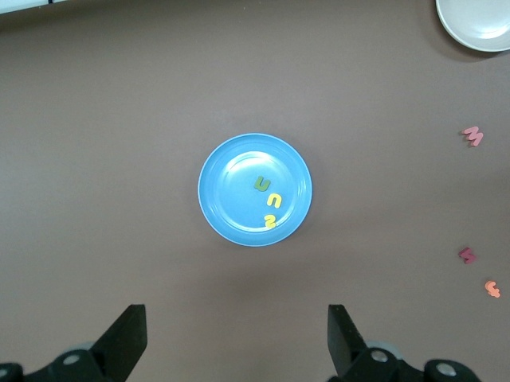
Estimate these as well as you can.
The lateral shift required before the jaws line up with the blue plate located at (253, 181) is 0.1 inches to the right.
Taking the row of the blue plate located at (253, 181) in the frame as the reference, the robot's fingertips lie below it.
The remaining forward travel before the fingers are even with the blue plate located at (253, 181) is 15.6 inches.
